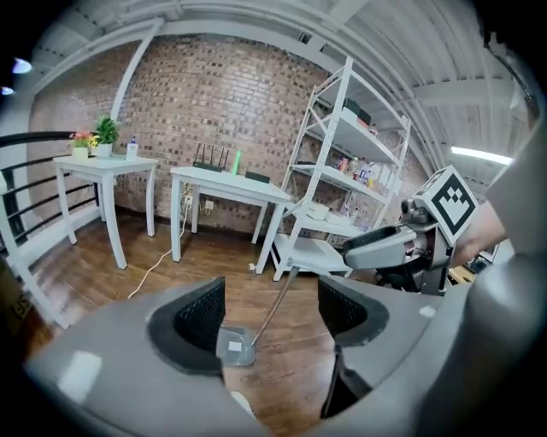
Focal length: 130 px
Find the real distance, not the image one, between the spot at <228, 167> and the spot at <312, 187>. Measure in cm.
approx 90 centimeters

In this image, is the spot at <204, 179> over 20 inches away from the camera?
yes

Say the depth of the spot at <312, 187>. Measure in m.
I'd say 0.86 meters.

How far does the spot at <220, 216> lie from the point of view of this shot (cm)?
I'd say 144 centimeters.

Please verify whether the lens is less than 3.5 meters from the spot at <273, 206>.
yes

